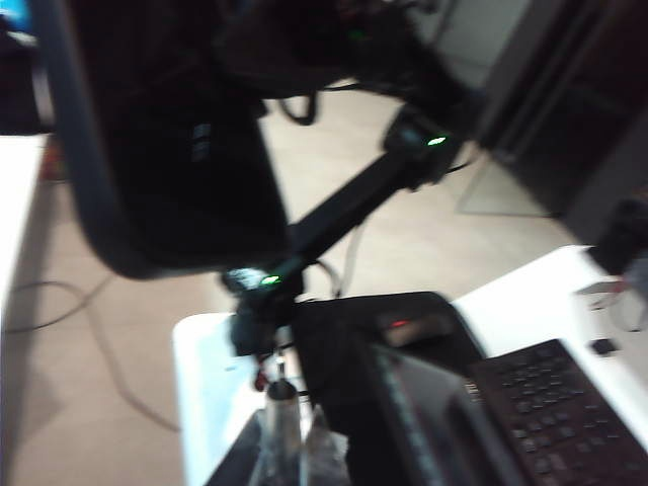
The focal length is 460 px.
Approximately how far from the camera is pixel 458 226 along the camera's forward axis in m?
2.511

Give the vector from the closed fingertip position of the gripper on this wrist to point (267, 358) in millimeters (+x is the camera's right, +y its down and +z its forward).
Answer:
(-65, 94, 432)

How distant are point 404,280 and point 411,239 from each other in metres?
0.348

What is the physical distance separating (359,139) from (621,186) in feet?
5.306

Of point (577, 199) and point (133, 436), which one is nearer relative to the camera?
point (133, 436)

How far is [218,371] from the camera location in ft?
1.646

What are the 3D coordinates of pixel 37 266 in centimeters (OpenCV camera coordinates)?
(-94.6, 7.2, 148.4)

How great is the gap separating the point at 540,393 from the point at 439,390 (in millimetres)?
133

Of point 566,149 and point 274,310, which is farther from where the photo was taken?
point 566,149

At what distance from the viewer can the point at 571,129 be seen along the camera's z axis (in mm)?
2945

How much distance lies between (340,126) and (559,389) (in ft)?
8.424

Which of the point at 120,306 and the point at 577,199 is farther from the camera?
the point at 577,199

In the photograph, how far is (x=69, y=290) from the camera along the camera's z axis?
1451 millimetres

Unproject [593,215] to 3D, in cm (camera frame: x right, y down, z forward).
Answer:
(167.0, -18.7, 295.7)

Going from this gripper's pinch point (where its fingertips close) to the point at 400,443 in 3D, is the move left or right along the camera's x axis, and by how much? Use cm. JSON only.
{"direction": "right", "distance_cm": 8.2}

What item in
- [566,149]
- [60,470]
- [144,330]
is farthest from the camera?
[566,149]

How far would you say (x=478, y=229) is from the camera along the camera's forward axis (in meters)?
2.562

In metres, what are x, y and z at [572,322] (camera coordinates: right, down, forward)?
(0.353, 0.115, 0.680)

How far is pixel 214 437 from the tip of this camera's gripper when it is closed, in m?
0.394

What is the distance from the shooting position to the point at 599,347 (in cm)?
65.0

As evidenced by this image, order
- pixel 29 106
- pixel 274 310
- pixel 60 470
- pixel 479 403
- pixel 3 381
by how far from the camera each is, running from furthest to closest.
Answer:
1. pixel 3 381
2. pixel 60 470
3. pixel 29 106
4. pixel 479 403
5. pixel 274 310

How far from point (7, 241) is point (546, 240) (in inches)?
109.63

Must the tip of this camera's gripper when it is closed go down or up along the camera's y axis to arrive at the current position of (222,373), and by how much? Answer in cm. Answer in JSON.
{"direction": "down", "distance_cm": 10.2}

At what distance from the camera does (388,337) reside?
1.991 feet

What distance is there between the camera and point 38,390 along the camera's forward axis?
118.8 cm

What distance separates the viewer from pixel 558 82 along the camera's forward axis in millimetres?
2860

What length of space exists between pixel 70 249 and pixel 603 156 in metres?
2.926
